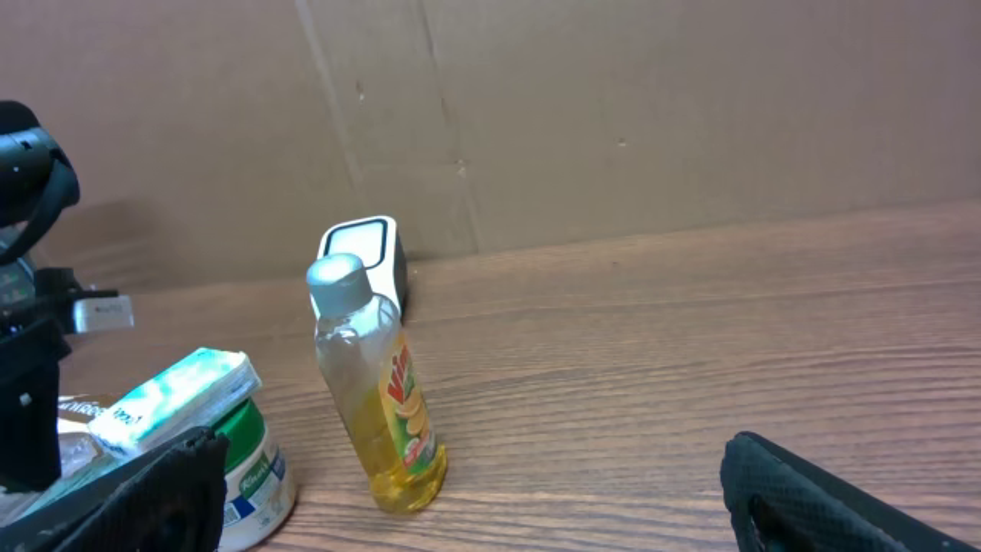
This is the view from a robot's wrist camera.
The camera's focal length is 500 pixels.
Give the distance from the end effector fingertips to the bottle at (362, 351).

180 millimeters.

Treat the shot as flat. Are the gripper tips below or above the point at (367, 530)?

Above.

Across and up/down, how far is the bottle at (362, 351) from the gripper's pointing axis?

Left 66 millimeters; down 75 millimeters.

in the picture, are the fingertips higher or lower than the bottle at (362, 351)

Lower.

